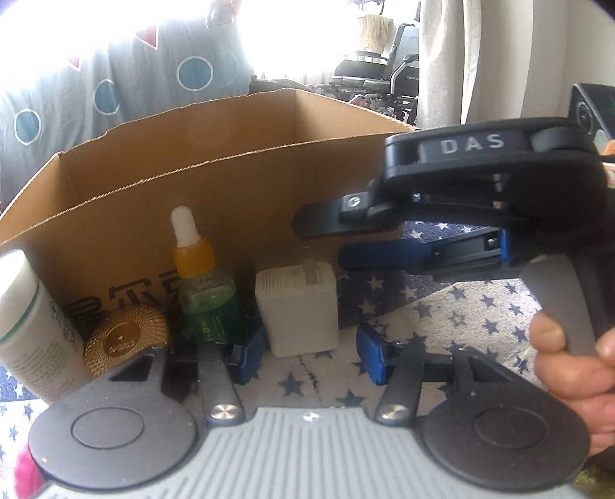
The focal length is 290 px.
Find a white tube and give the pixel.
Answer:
(27, 326)

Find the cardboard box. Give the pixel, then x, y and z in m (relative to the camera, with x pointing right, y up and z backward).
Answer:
(239,161), at (-0.036, 0.050, -0.135)

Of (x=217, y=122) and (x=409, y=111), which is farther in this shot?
(x=409, y=111)

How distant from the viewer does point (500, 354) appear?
0.16 meters

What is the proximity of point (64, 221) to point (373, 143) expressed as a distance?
0.18 metres

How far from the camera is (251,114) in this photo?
31.3 centimetres

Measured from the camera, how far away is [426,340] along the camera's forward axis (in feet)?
0.58

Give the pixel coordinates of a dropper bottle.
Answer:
(203, 284)

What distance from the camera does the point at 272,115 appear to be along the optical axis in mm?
325

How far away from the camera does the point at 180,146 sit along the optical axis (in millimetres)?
298

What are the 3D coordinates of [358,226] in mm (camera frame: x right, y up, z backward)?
(21, 15, -125)

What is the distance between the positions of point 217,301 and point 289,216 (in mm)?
67

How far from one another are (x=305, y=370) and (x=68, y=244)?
0.15 meters

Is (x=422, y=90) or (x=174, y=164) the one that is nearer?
(x=174, y=164)

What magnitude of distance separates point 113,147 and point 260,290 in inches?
10.74

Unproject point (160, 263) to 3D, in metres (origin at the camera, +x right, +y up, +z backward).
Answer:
(-0.086, -0.001, -0.150)

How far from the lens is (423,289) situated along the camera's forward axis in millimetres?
214

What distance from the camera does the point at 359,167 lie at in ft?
0.56

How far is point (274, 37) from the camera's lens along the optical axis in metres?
1.42

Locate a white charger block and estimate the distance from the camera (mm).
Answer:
(298,311), 151 mm

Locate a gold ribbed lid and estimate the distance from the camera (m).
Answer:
[122,337], 0.131 m

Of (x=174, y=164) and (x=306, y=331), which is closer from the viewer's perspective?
(x=306, y=331)

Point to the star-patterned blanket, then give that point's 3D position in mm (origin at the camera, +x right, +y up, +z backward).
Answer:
[442, 318], at (97, -42, -192)
